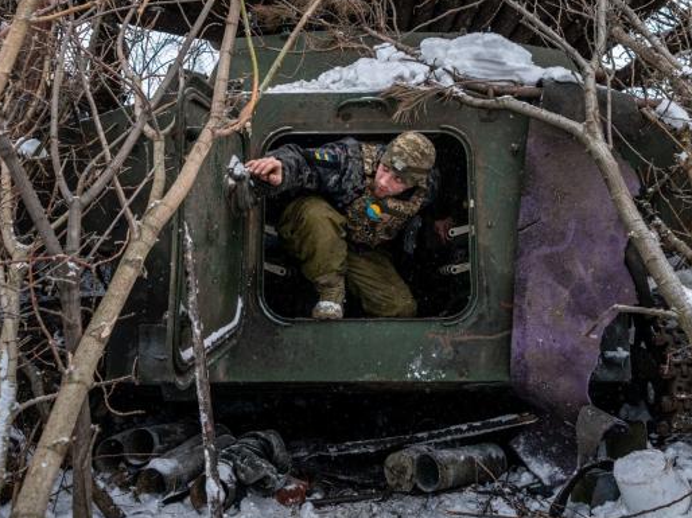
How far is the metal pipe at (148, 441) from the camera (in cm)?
455.9
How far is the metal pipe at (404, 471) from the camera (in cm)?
426.6
